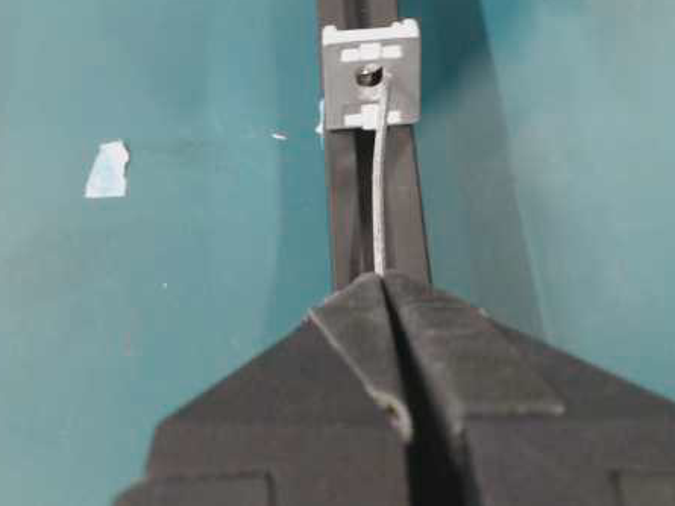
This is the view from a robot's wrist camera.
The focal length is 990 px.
<question>How much distance separates the camera from the small silver metal fitting at (370, 76)? [cm]</question>
<answer>That's 20.1 centimetres.</answer>
<question>The spot at (543, 149) and the spot at (411, 229): which one is nearer to the camera?</question>
<answer>That's the spot at (411, 229).</answer>
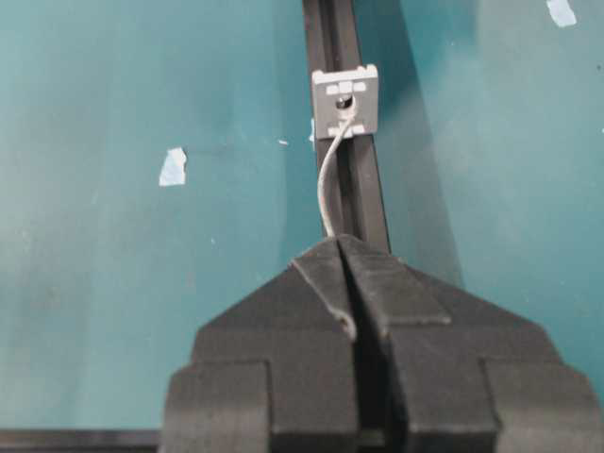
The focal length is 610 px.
<question>How much distance separates the camera from the black rail at (363, 189)? [cm]</question>
<answer>That's 19.0 centimetres.</answer>
<question>The spot at (132, 128) and the metal fitting at (346, 102): which one is nearer to the camera?</question>
<answer>That's the metal fitting at (346, 102).</answer>
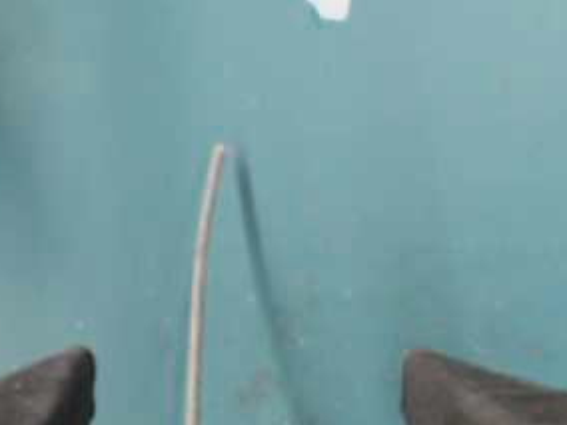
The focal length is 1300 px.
<question>How much distance separates the camera from the spot at (146, 276)? [cm]</question>
<answer>That's 24.3 centimetres.</answer>
